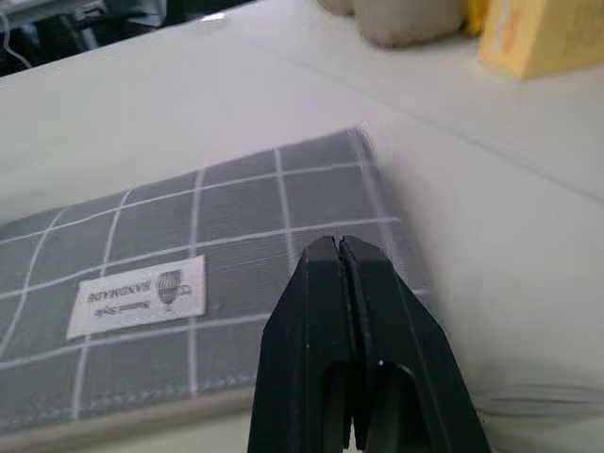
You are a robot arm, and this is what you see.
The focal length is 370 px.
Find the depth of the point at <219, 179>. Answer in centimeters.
about 19.6 centimeters

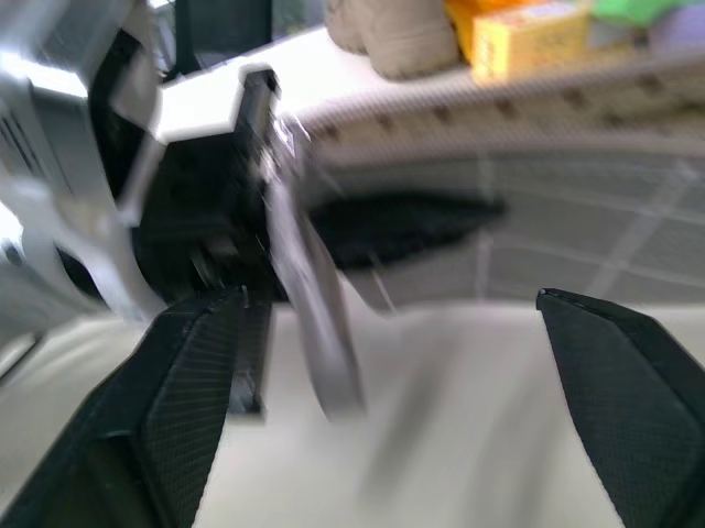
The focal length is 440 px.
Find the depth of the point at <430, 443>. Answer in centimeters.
about 17.3 centimeters

